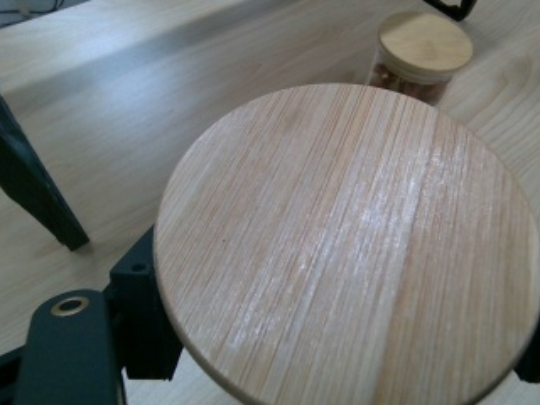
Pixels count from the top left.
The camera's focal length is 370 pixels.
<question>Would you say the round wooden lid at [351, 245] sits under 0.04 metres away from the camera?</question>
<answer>no</answer>
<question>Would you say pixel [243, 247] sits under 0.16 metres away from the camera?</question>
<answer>yes</answer>
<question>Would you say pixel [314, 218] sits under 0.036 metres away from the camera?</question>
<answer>no</answer>
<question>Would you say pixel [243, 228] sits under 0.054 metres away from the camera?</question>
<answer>no</answer>
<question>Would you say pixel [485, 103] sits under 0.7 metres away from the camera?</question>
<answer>yes</answer>
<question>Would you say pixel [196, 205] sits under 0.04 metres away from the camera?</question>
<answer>no</answer>
